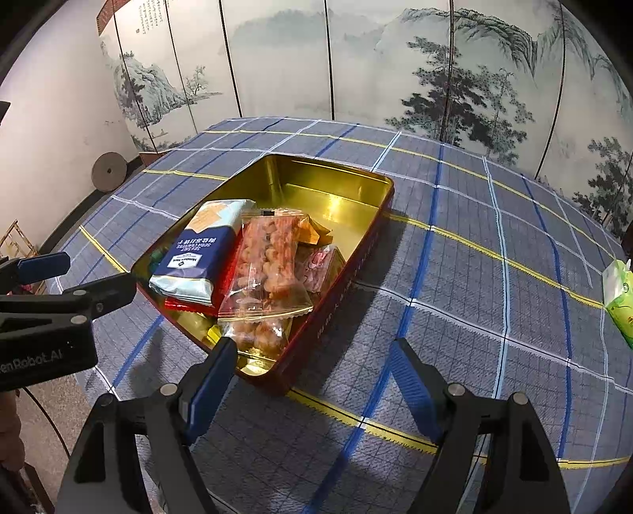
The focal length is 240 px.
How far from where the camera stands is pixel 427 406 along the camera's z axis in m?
0.07

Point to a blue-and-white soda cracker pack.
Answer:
(198, 253)

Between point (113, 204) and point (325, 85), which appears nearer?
point (113, 204)

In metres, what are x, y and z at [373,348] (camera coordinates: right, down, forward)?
(0.047, 0.058, 0.177)

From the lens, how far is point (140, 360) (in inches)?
7.01

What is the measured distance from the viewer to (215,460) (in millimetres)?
127

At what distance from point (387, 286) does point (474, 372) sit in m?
0.11

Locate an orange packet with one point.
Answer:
(313, 233)

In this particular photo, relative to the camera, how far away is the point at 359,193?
0.27 m

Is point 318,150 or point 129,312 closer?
point 129,312

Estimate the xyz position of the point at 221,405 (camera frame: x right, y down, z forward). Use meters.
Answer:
(-0.068, 0.100, 0.155)

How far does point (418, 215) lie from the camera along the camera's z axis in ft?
0.89

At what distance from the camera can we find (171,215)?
31.6cm

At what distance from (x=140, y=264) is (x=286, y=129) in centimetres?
46.3

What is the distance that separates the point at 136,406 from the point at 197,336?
0.14 m

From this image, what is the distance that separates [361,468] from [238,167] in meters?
0.45

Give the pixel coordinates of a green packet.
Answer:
(619,301)

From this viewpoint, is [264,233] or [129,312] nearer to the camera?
[264,233]

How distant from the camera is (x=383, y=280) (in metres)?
0.21

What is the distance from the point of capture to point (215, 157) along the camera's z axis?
43.2 centimetres
